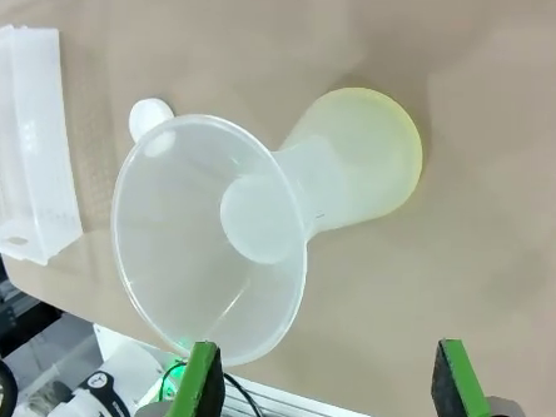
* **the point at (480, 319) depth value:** 35.5 cm
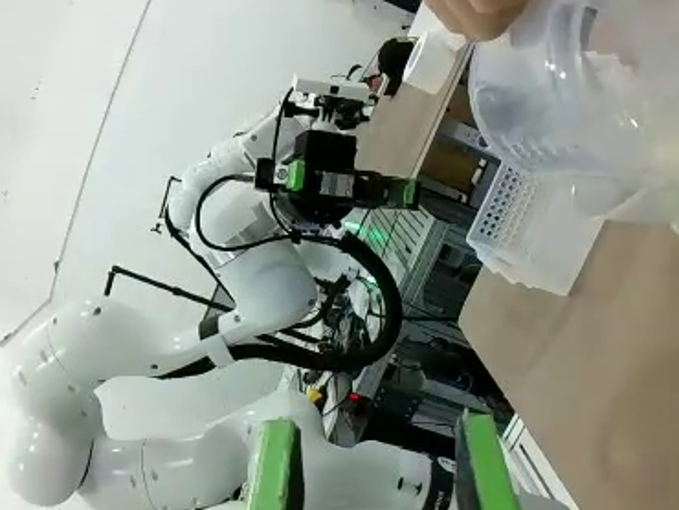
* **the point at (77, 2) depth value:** 406.5 cm
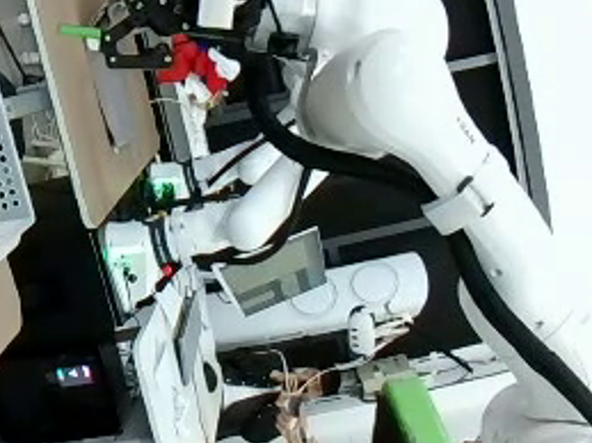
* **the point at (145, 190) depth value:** 249.5 cm
